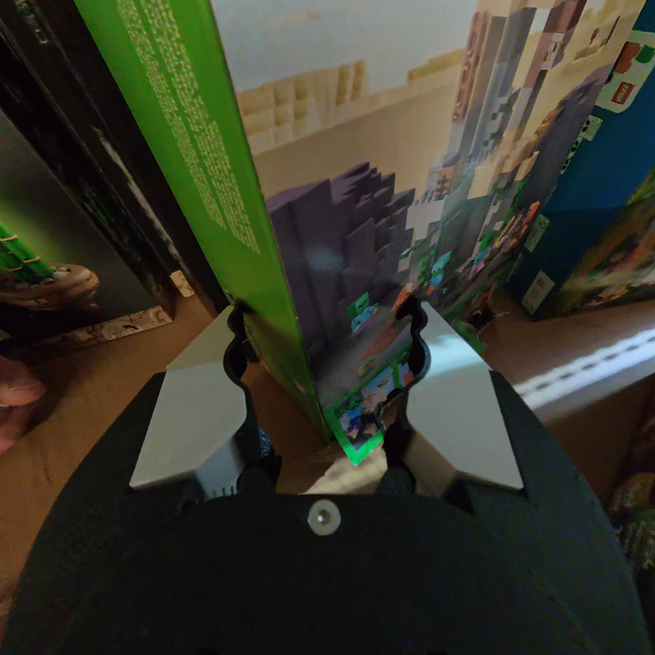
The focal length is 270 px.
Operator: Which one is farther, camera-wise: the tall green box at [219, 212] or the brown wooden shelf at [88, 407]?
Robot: the brown wooden shelf
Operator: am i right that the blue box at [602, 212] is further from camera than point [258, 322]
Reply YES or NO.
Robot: YES
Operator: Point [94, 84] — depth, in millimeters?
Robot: roughly 87 mm
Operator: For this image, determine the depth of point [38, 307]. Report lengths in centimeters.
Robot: roughly 22.4 cm
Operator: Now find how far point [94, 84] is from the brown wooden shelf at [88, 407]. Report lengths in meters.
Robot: roughly 0.235 m
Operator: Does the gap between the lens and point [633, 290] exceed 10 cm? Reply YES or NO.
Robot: YES
